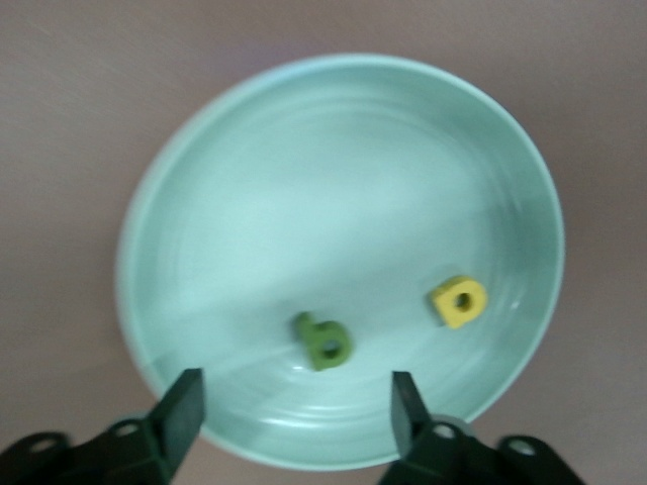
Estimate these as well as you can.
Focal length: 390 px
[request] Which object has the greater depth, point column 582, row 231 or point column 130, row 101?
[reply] point column 582, row 231
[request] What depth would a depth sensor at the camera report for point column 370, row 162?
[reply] about 17.7cm
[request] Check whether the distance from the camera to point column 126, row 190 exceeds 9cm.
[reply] yes
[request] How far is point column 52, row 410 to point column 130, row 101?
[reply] about 16.3cm
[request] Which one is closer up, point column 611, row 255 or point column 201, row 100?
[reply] point column 201, row 100
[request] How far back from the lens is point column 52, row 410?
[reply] about 20.1cm
